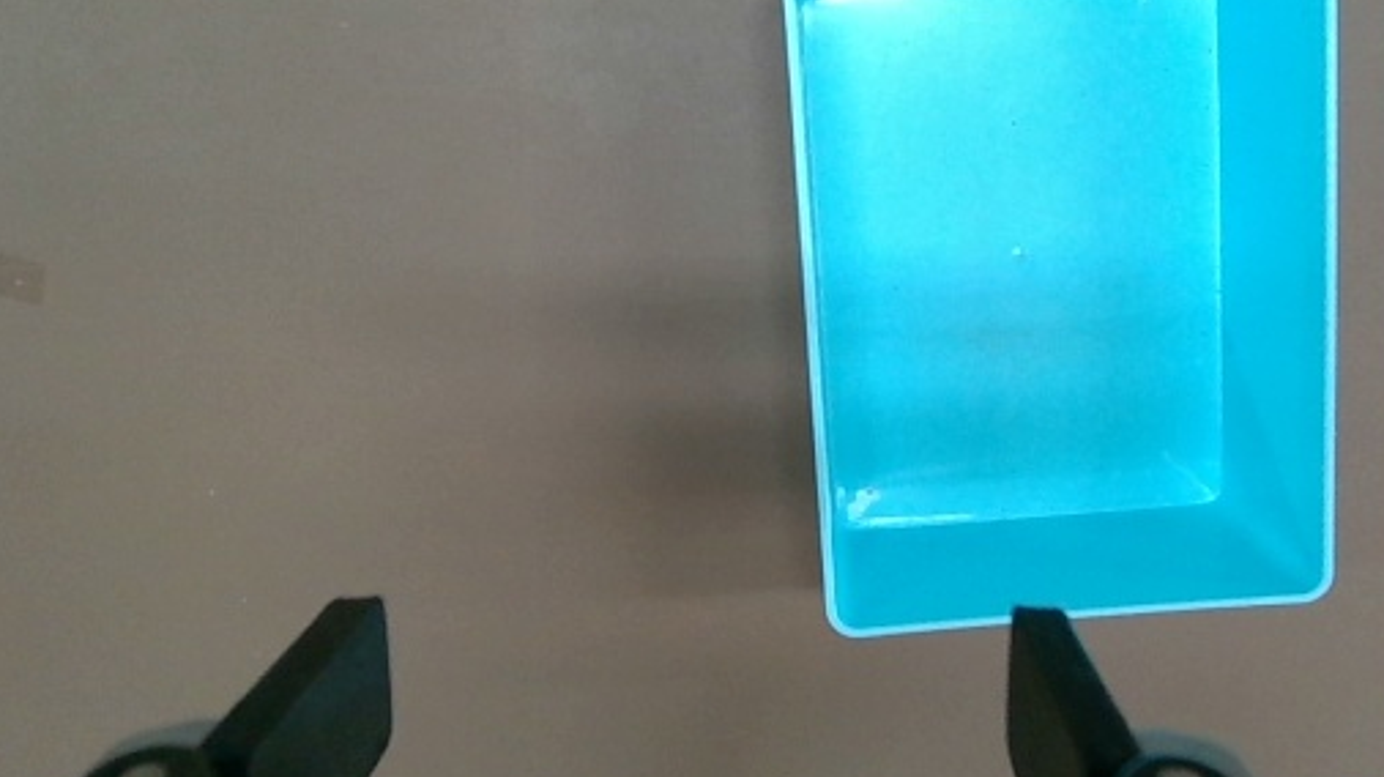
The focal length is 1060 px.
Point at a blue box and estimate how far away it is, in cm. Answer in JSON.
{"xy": [1065, 127], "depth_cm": 56.5}
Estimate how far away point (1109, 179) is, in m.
0.569
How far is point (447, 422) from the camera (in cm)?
58.5
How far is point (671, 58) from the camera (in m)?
0.560
